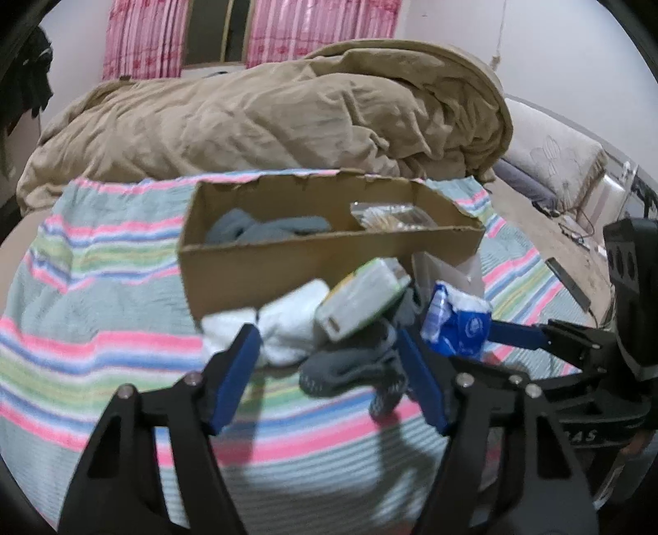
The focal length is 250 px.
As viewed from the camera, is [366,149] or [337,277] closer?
[337,277]

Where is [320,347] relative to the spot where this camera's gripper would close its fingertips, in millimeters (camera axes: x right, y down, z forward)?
(-4, 13, 14)

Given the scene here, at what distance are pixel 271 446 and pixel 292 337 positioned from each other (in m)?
0.067

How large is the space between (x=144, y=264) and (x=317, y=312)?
218mm

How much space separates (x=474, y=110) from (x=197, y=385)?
0.617 metres

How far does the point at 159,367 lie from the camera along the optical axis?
132mm

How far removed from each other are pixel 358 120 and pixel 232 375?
447 mm

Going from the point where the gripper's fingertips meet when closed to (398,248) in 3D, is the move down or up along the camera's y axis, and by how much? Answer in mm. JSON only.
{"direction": "up", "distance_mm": 47}

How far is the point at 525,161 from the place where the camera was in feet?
3.024

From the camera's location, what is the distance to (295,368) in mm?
155

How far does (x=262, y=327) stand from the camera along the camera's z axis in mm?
140

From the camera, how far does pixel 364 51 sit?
388 mm

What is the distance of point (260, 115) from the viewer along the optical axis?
1.168 ft

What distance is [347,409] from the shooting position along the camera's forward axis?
13.4cm

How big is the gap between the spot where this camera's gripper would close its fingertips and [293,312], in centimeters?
2.6

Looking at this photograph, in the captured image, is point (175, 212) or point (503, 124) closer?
point (175, 212)

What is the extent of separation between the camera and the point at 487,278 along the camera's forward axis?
0.886 feet

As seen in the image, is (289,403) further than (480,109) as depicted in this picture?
No

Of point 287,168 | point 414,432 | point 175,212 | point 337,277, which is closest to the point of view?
point 414,432

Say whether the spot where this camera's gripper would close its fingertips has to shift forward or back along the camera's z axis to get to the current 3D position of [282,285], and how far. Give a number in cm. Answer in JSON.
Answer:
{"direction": "forward", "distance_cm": 3.4}

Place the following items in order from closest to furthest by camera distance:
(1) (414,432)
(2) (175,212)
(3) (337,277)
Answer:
(1) (414,432)
(3) (337,277)
(2) (175,212)

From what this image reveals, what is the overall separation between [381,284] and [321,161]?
0.330 meters

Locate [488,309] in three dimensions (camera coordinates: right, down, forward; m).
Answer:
(0.115, 0.030, 0.151)

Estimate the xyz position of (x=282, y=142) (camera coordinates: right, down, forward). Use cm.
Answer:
(-7.3, -20.2, 37.2)

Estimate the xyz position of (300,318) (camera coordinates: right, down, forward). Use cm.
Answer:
(-1.5, 3.0, 14.4)

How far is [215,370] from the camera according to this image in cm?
7.9

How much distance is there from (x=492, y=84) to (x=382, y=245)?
52.1cm
